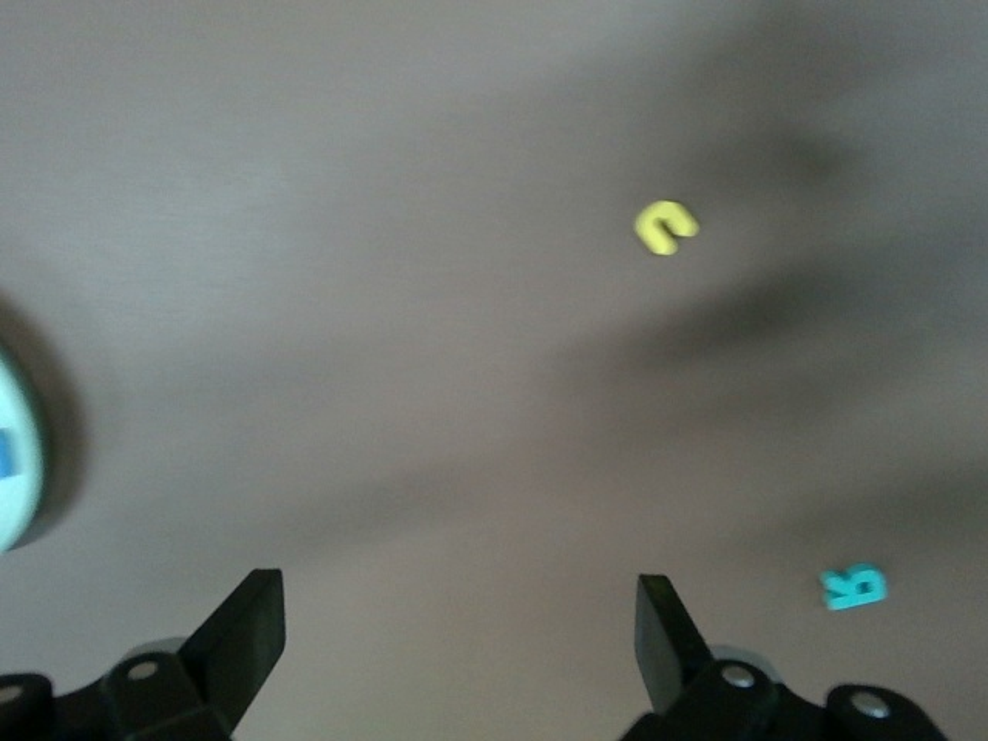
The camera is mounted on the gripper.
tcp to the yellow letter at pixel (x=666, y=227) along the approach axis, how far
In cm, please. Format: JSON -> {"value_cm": 16.6}
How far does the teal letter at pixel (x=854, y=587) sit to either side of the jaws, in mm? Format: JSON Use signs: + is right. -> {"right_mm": 235}
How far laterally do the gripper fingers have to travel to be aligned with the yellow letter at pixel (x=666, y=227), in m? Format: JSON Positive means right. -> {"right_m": 0.099}
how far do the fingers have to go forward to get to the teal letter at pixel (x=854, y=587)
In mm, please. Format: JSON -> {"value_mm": 205}
